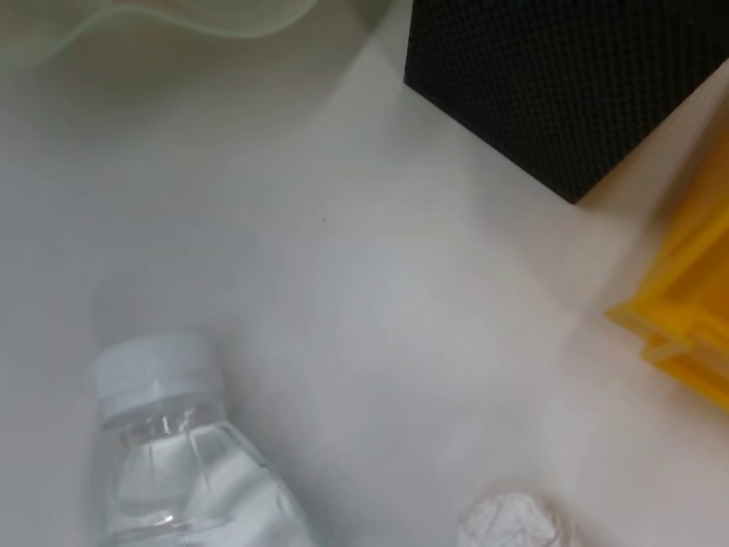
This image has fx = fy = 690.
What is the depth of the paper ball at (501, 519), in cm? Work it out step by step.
Actual span ≈ 3.2 cm
Edge pixels: (461, 519), (571, 519)
Span in pixels = 571 − 461 = 110 px
Depth = focal length × actual span ÷ span in pixels = 690 × 3.2 ÷ 110 = 20.1 cm
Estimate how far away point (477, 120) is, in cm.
21.5
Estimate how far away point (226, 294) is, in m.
0.219
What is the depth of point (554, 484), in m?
0.208
